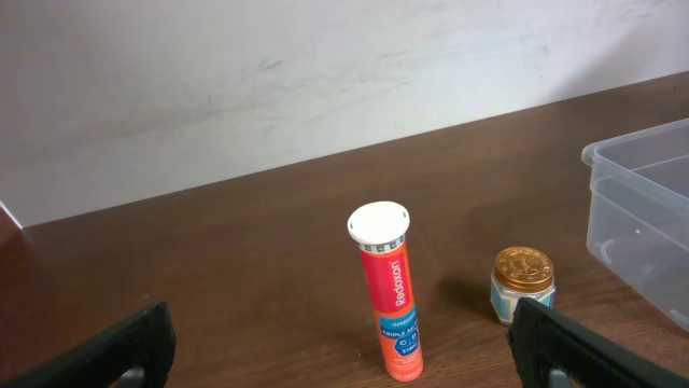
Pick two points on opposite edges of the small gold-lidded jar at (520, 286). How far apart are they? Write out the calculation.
True size ≈ 4.3 cm
Opposite edges: (490, 286), (554, 286)
Size in the image = 554 - 490 = 64 px
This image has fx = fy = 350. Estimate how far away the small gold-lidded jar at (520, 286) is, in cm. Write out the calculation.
Distance = focal length · true size / size in the image = 350 · 4.3 / 64 = 23.5 cm
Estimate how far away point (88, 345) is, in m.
0.069
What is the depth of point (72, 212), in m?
0.624
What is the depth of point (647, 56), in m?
0.605
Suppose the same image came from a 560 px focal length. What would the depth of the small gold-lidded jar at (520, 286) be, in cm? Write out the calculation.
Distance = focal length · true size / size in the image = 560 · 4.3 / 64 = 37.6 cm
